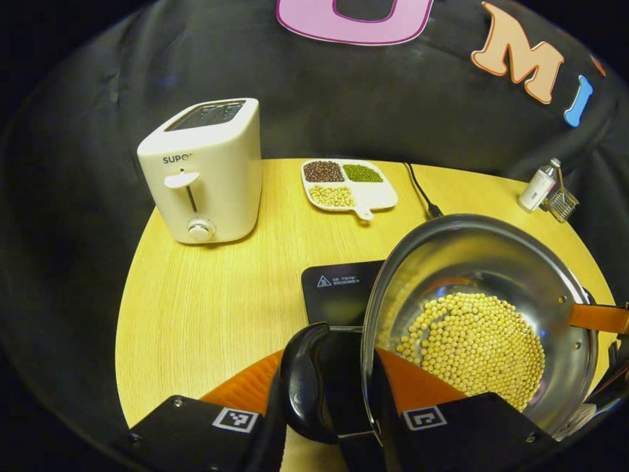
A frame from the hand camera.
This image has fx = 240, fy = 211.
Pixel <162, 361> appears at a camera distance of 17.0 centimetres.
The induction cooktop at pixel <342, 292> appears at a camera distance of 21.0 centimetres.
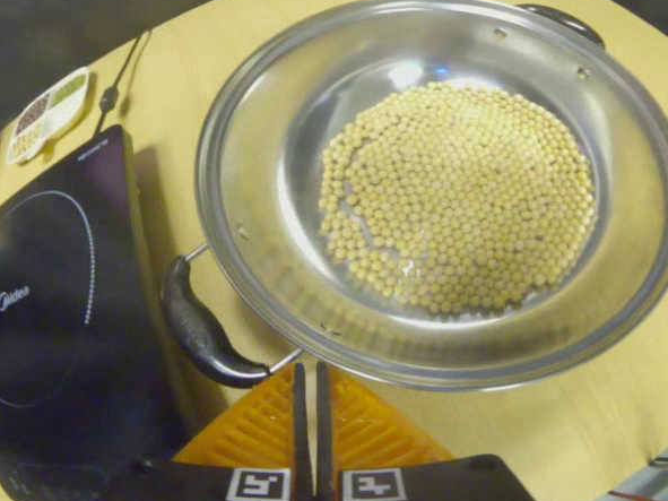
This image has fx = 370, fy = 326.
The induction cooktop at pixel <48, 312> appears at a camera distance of 19.0 centimetres.
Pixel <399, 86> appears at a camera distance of 24.1 centimetres.
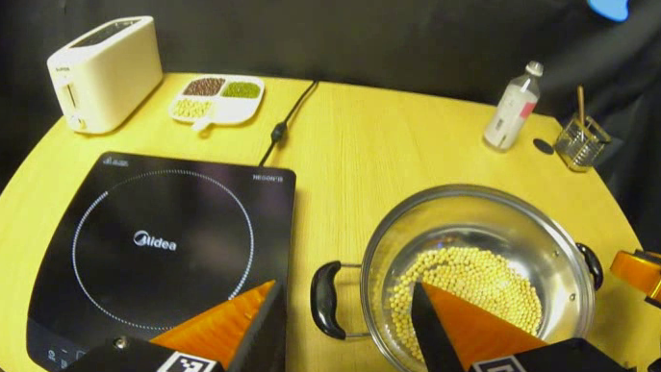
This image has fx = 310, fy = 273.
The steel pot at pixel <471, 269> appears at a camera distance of 30.6 centimetres.
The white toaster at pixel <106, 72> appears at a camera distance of 34.1 centimetres.
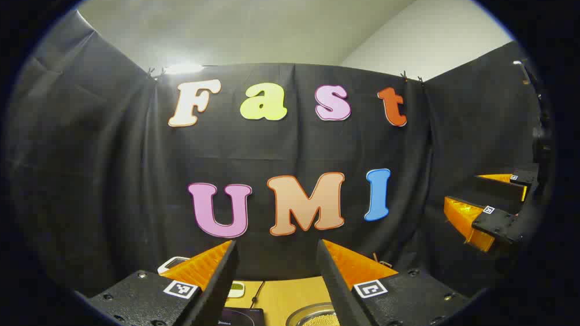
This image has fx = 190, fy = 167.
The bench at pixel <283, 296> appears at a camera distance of 61.2 centimetres.
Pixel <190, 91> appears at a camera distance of 79.3 centimetres.
